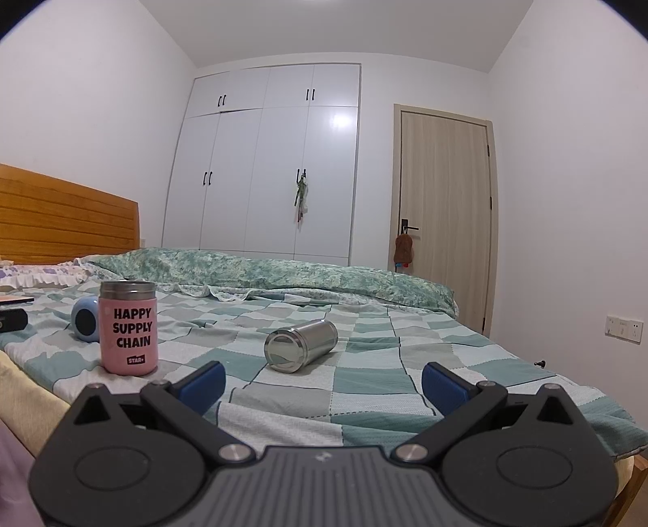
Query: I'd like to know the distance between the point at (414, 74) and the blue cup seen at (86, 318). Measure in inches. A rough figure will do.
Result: Around 119 inches.
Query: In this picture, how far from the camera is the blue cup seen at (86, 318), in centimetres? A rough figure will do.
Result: Around 39 centimetres.
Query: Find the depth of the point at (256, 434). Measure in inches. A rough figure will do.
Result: Around 8 inches.
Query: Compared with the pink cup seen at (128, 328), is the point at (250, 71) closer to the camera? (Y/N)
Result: N.
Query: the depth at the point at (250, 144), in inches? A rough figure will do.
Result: Around 93 inches.
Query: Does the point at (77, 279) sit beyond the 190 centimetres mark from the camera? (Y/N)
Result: N.
